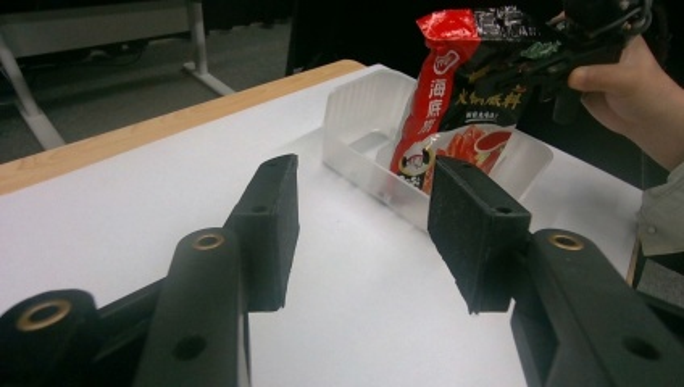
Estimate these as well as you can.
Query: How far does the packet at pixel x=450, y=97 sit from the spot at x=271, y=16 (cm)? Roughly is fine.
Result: around 266 centimeters
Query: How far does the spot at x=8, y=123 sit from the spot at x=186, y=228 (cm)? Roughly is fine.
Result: around 165 centimeters
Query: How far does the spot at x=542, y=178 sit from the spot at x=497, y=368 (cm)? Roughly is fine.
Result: around 31 centimeters
